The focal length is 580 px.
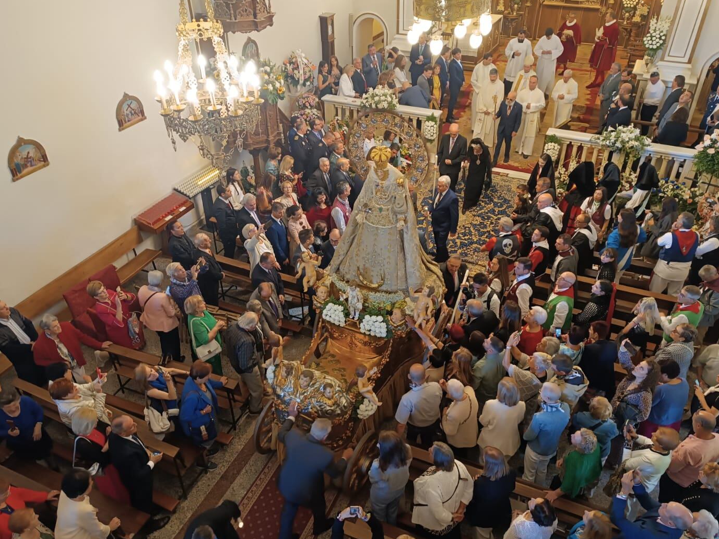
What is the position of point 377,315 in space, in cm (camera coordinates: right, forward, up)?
(20, 639, -52)

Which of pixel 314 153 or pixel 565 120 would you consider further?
pixel 565 120

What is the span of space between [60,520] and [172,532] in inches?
59.6

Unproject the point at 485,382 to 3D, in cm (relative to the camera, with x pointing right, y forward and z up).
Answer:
(134, 610, -120)

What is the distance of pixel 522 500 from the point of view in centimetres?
579

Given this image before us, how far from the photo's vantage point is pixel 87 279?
791 cm

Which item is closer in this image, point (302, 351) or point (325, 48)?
point (302, 351)

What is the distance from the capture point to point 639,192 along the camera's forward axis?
9110mm

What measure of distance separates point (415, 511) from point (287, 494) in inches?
44.7

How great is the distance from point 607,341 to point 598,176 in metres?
5.85

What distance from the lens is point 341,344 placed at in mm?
6855

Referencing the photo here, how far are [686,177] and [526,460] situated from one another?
24.9 ft

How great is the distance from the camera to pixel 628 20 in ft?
59.1

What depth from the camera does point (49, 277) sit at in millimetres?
8259

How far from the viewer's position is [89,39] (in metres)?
8.24

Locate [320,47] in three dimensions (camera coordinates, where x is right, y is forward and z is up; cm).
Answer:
(-96, 1431, 549)

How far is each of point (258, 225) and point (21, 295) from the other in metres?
3.38

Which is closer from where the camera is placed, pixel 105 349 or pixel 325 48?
pixel 105 349

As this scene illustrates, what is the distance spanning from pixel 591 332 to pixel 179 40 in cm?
799

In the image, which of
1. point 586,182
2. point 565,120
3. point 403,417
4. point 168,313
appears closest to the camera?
point 403,417

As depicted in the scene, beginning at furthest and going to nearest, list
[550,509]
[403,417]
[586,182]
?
[586,182], [403,417], [550,509]

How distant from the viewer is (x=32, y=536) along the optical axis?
4417mm

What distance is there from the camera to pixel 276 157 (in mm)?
9830
